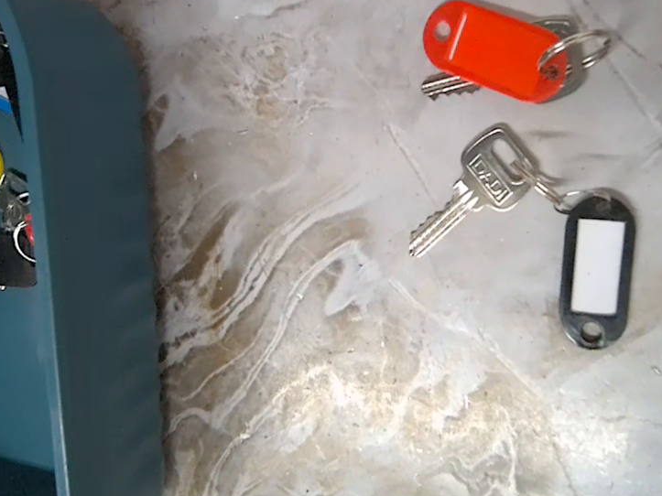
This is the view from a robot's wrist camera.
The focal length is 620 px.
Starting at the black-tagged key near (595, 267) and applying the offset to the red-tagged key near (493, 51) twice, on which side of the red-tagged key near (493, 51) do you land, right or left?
left
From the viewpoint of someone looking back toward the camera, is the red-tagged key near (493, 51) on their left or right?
left
